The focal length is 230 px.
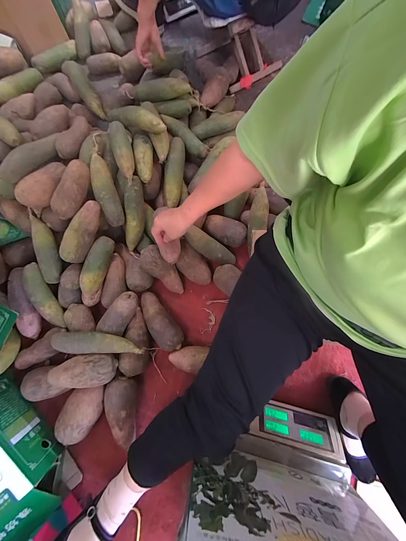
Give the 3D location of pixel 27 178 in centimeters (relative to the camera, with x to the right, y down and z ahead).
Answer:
(-44.7, -23.6, 58.7)

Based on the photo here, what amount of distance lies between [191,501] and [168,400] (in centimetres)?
31.5

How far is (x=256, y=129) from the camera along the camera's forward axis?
26.1 cm

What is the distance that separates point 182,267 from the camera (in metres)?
0.67

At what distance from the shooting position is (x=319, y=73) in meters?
0.17

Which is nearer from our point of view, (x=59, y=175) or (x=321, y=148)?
(x=321, y=148)

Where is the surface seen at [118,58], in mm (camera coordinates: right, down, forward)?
(-332, -834, 903)

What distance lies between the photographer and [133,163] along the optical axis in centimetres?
61.7

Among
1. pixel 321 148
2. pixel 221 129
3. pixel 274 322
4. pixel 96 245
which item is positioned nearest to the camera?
pixel 321 148

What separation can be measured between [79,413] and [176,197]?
63.3 cm

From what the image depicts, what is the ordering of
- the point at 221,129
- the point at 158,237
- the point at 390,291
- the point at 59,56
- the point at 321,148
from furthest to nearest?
the point at 59,56 → the point at 221,129 → the point at 158,237 → the point at 390,291 → the point at 321,148

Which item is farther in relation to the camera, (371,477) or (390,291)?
(371,477)

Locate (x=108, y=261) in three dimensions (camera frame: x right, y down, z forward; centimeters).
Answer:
(-26.0, -2.3, 63.1)

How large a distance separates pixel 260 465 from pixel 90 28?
4.950 feet

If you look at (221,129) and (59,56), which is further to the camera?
(59,56)

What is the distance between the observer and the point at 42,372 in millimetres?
615

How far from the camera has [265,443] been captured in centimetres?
53.6

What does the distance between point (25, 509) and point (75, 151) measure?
85.2cm

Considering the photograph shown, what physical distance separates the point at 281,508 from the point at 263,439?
0.614 ft

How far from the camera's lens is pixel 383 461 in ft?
1.28

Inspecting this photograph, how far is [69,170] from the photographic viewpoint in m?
0.57

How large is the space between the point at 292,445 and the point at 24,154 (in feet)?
3.16

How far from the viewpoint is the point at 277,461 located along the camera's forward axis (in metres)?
0.51
